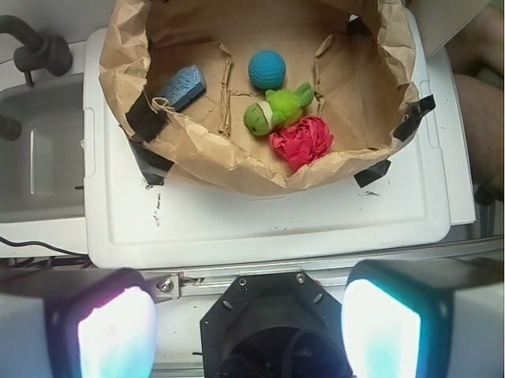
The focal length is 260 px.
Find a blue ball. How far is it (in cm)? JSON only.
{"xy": [267, 68], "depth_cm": 26.5}
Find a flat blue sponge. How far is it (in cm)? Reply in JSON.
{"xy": [182, 85], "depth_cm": 27.9}
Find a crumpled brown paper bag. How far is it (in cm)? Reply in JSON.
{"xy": [205, 146], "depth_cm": 17.0}
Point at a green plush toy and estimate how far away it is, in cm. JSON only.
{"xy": [274, 109], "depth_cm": 26.4}
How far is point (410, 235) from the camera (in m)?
0.278
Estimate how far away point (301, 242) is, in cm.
28.1
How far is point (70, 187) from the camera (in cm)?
37.0
